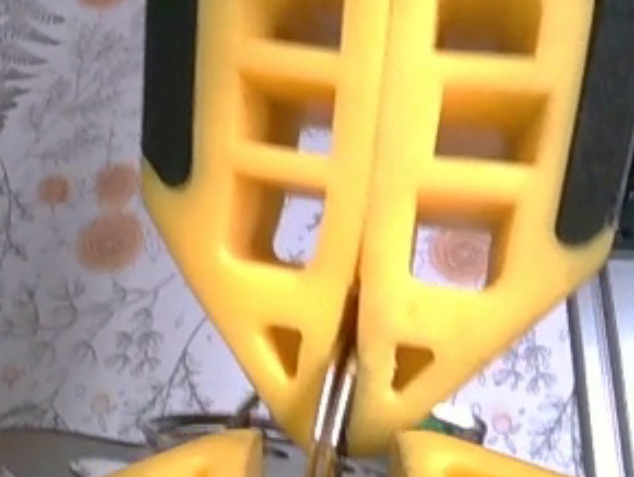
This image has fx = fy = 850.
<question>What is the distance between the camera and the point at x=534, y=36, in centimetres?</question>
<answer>8.5</answer>
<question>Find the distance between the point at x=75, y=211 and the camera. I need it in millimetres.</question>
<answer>509</answer>
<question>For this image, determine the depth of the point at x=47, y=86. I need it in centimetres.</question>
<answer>56.3</answer>
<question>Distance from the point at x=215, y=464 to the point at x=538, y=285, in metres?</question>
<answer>0.037</answer>
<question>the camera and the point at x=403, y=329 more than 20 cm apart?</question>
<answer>No</answer>
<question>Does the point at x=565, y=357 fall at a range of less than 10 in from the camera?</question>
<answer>No</answer>
